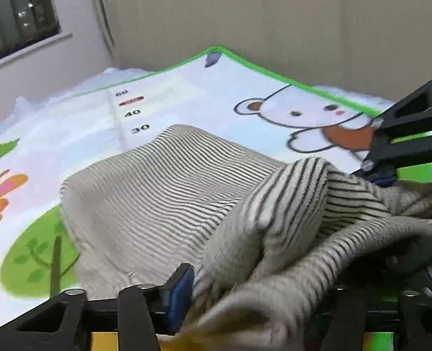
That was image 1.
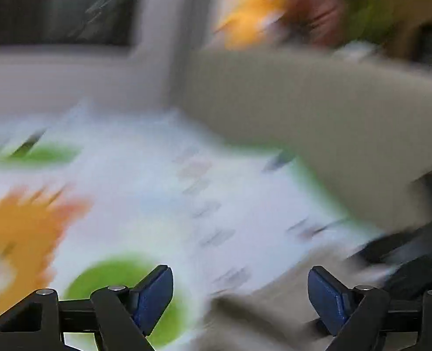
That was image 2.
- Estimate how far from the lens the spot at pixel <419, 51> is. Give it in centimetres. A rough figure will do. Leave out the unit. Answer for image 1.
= 38
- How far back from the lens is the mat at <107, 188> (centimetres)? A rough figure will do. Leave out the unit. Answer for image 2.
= 57
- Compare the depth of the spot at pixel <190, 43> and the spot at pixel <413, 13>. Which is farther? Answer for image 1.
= spot at pixel <190, 43>
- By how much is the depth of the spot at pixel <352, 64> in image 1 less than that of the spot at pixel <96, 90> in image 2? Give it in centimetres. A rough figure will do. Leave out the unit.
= 147
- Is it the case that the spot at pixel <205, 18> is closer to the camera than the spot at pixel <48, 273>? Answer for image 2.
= no
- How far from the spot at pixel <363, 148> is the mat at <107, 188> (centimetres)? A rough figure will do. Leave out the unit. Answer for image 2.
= 50
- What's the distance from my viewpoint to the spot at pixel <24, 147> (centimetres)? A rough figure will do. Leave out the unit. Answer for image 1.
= 60
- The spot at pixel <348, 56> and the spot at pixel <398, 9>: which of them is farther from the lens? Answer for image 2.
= spot at pixel <398, 9>
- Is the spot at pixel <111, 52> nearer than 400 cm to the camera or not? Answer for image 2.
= yes
